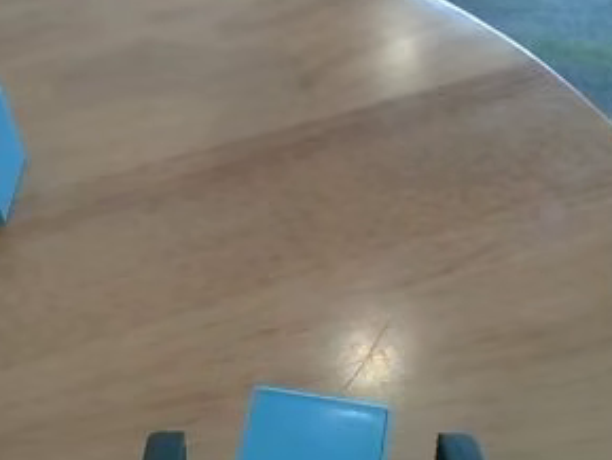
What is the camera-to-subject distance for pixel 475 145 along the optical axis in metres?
0.276

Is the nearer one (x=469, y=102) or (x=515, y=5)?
(x=469, y=102)

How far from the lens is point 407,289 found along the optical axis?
0.237 m

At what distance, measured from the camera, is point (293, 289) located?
23.7 centimetres

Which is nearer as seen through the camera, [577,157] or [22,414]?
[22,414]

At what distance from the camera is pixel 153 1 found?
1.097ft

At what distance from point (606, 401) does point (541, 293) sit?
0.118 feet

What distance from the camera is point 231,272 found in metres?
0.242

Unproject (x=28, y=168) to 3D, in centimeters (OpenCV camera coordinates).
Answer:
(-9.2, -2.0, 27.1)

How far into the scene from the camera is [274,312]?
0.231m

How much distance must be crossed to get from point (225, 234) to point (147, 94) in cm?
7.4

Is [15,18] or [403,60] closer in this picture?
[403,60]

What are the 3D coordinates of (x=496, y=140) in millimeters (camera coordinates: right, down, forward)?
(62, -29, 278)

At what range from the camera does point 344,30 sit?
319 mm

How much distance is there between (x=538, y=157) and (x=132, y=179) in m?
0.131

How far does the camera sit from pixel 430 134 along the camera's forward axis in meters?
0.280

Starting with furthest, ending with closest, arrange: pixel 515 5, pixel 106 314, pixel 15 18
1. pixel 515 5
2. pixel 15 18
3. pixel 106 314

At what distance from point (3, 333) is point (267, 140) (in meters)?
0.106

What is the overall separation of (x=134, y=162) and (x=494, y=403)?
0.451 feet

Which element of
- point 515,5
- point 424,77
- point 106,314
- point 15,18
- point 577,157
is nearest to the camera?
point 106,314

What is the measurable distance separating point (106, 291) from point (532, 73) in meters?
0.168

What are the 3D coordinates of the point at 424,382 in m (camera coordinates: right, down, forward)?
(0.031, 0.040, 0.217)

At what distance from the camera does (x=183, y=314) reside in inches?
9.10
